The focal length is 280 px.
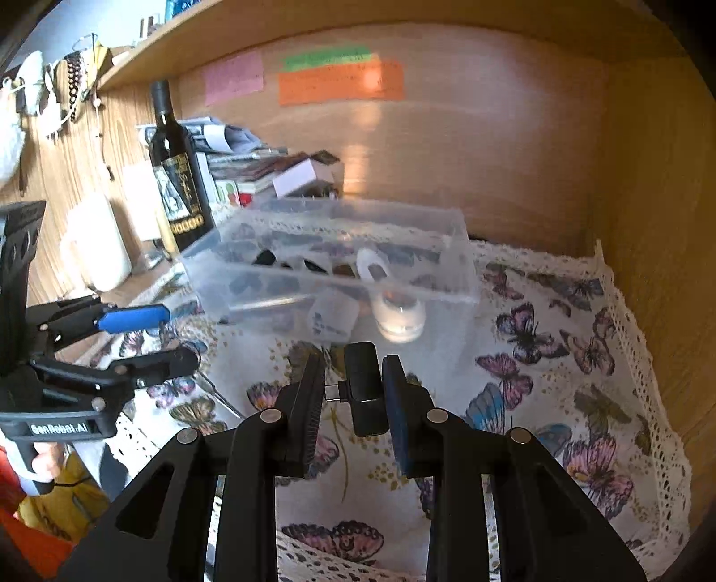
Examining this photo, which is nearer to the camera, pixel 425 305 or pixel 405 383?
pixel 405 383

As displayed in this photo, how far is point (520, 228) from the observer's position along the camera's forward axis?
1.188 feet

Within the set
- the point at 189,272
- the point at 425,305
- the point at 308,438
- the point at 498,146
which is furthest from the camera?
the point at 498,146

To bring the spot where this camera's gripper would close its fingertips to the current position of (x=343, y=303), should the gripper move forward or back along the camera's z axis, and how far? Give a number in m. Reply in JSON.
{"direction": "forward", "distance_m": 0.067}

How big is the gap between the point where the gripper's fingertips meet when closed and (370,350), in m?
0.015

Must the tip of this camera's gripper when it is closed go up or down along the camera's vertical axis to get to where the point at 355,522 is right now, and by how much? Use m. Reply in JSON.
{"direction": "down", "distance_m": 0.092}

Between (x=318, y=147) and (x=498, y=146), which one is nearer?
(x=498, y=146)

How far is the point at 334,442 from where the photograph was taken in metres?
0.163

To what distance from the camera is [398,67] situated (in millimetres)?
284

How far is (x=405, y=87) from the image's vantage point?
301 millimetres

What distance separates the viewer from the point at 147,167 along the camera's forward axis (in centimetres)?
33.7

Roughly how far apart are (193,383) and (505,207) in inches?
17.67

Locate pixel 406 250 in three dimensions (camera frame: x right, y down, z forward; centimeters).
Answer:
(7.0, -6.0, 34.8)

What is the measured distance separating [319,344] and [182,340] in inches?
5.62

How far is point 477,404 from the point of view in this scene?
0.176 m

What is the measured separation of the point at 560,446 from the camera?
0.120 meters

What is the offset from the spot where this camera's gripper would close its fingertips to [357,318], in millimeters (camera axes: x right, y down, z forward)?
(3, -21, 73)

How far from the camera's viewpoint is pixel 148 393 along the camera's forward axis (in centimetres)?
18.3

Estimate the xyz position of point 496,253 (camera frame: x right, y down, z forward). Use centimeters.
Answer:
(19.4, -5.8, 33.2)

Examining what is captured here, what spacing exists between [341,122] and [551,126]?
314 mm

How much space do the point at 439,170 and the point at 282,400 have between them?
0.384 m

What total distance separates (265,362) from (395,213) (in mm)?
211

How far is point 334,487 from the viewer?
137 millimetres

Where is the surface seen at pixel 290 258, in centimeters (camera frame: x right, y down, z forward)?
(-7.8, -4.9, 34.5)

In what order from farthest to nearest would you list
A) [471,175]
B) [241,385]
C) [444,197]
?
[444,197], [471,175], [241,385]

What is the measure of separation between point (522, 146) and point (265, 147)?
40.8cm

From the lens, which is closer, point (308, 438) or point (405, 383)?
point (308, 438)
